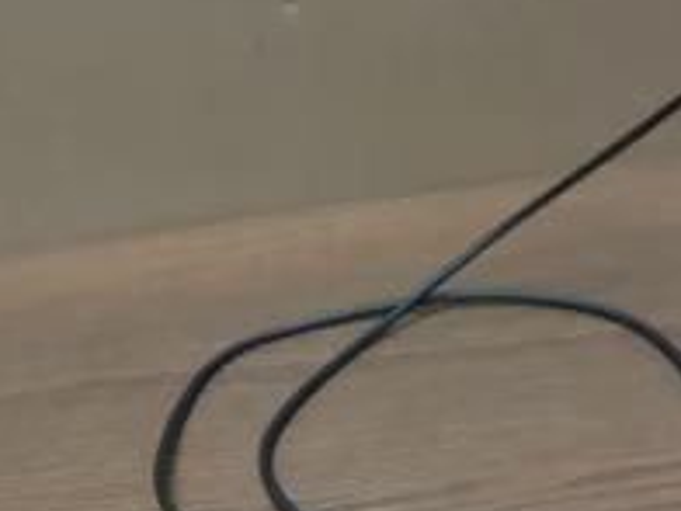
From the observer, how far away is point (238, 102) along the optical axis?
615 mm

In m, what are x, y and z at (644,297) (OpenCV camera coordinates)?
(0.125, 0.018, 0.512)

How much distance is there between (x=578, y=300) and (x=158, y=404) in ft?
0.605

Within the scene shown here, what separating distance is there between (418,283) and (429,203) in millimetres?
91

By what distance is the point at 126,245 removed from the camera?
2.045 feet

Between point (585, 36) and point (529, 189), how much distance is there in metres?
0.083

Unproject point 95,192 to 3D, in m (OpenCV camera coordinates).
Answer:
(-0.140, -0.036, 0.628)

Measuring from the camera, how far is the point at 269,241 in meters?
0.606

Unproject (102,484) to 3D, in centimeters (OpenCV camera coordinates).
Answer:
(-9.2, 8.9, 42.6)

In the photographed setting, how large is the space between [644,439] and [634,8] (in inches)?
10.79

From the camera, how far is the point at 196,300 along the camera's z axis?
1.815 ft

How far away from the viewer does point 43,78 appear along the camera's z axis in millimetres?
599

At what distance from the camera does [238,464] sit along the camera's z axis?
0.431 m

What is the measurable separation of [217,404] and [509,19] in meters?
0.270

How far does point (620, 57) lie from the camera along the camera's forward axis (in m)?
0.625

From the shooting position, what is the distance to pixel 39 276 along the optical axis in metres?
0.600

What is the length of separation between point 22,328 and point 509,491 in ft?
0.859

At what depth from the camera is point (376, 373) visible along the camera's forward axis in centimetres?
47.8
